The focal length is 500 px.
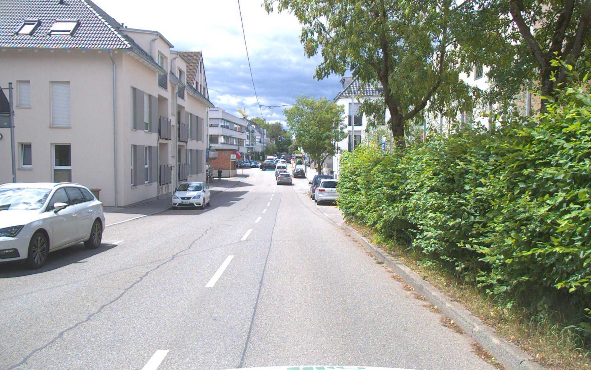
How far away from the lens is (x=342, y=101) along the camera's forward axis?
55.5 meters

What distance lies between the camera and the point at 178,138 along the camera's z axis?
36.5m

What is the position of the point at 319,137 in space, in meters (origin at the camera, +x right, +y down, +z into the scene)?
(1.66, -3.62, 42.70)

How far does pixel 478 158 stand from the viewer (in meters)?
5.27

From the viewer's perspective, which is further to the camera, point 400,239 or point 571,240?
point 400,239

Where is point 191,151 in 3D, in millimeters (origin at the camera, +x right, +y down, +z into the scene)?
(-9362, -2526, 42957)

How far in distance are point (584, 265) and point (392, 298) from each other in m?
3.19

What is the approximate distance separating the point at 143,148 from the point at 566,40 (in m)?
25.3

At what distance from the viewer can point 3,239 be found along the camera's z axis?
26.5 feet

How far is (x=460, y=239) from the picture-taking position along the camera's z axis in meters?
6.43

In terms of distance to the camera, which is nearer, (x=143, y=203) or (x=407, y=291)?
(x=407, y=291)

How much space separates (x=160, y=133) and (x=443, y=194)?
27256mm

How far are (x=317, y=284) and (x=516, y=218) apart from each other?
11.5 feet

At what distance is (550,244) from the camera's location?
4.10 metres

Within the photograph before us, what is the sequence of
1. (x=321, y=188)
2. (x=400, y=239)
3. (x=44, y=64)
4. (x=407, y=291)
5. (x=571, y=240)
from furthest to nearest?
1. (x=321, y=188)
2. (x=44, y=64)
3. (x=400, y=239)
4. (x=407, y=291)
5. (x=571, y=240)

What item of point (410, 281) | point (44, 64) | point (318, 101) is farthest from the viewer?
point (318, 101)

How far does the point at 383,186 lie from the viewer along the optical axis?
10.4 meters

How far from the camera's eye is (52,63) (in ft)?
78.7

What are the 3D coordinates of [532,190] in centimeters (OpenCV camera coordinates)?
(193, 6, 413)

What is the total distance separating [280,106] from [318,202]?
57.4ft

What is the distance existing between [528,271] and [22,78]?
2591cm

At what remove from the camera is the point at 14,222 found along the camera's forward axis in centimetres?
831

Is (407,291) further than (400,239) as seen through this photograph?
No
